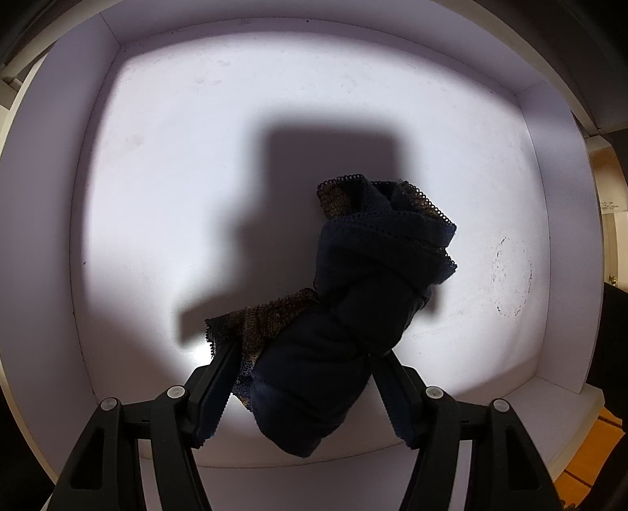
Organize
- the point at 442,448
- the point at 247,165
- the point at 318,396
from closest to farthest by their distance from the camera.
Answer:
the point at 442,448 < the point at 318,396 < the point at 247,165

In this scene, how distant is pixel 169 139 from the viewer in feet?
0.369

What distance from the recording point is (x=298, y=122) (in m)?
0.123

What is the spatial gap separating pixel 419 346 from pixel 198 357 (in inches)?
5.22

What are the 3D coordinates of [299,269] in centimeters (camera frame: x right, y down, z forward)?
(-0.8, 0.7, 12.6)

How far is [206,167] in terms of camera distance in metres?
0.116

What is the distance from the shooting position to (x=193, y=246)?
117 mm

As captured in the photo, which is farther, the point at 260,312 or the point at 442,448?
the point at 260,312

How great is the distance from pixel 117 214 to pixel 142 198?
0.070 feet

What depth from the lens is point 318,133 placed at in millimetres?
125

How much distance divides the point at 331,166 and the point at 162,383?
0.163 metres

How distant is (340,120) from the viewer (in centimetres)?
12.6

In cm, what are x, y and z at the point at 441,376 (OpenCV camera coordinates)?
(8.9, 8.2, 14.1)

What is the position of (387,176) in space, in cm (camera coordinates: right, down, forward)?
(4.1, -4.5, 13.0)

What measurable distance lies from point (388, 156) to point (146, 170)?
0.137 meters

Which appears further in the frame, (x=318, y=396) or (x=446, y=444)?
(x=318, y=396)

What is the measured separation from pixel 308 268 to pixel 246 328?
0.044m

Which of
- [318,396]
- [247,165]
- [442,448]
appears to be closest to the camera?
[442,448]

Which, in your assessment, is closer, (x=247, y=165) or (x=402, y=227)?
(x=402, y=227)

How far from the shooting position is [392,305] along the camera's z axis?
8.8 centimetres

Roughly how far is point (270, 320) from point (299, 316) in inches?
0.53

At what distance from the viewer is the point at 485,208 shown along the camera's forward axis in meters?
0.141

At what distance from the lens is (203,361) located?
0.396 feet
